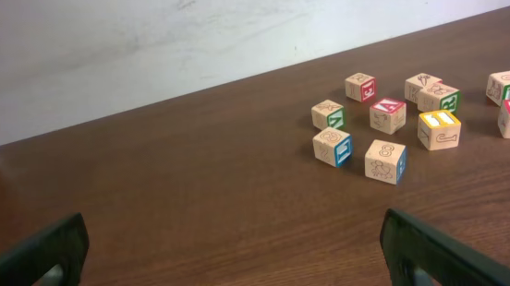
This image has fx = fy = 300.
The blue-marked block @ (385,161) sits 9.6 inches from the gripper's fingertips.
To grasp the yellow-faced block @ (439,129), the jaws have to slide right.
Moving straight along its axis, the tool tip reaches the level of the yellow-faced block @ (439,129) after 8.1 inches.
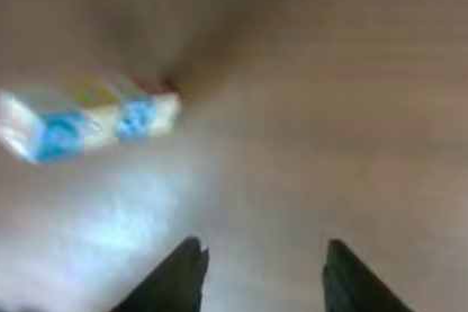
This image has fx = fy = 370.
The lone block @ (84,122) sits 5.8 inches from the gripper's fingertips.
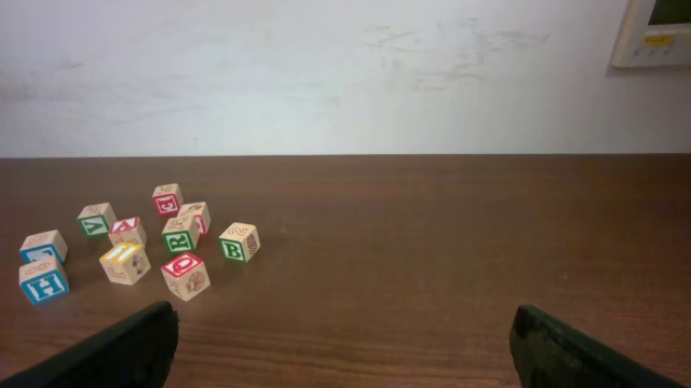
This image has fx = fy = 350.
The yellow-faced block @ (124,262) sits 13.2 inches from the gripper's fingertips.
